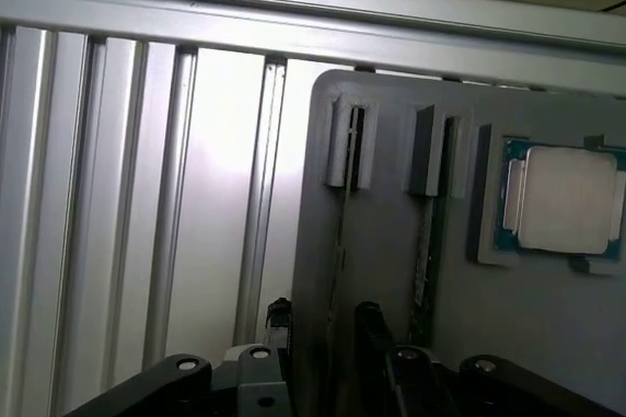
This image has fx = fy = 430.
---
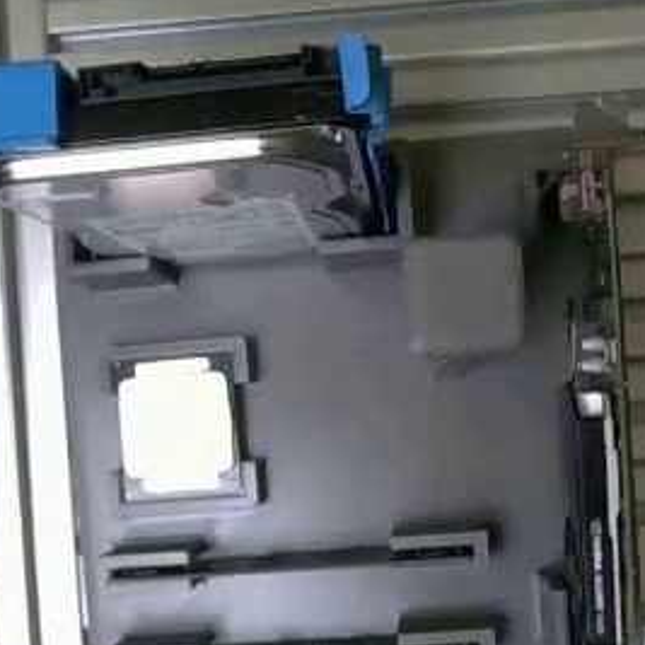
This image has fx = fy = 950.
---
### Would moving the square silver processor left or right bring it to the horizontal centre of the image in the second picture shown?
right

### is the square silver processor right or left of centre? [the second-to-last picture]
right

